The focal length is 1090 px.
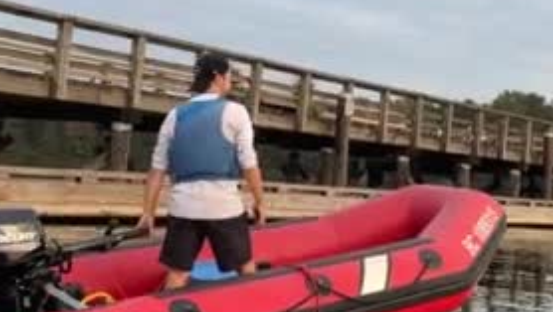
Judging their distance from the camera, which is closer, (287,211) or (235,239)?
(235,239)

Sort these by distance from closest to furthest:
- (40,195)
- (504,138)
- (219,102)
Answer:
1. (219,102)
2. (40,195)
3. (504,138)

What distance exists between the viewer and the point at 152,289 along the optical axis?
7022 mm

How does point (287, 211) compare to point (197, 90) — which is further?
point (287, 211)

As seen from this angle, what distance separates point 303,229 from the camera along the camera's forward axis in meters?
8.11

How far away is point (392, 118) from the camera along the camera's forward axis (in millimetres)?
25260

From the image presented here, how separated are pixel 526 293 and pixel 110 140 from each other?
9148 mm

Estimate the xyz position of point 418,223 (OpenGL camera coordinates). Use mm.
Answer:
(1058, -503, -8083)

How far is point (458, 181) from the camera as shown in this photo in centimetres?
2889

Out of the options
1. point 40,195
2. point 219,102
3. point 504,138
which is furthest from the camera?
point 504,138

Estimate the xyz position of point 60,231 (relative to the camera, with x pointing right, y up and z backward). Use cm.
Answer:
(-257, -90, -1314)

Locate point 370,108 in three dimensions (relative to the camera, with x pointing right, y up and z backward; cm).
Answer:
(212, 107, -2435)

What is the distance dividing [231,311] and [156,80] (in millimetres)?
12715

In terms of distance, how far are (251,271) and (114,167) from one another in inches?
478

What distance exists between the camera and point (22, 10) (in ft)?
51.8

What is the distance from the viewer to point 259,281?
19.5 ft

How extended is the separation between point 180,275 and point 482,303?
4493 mm

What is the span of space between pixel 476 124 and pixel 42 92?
1494 cm

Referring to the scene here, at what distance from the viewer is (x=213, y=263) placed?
22.3 ft

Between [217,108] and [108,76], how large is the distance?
11.6 m

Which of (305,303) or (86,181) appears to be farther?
(86,181)

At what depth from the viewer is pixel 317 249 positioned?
318 inches

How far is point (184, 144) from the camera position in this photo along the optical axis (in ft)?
19.6
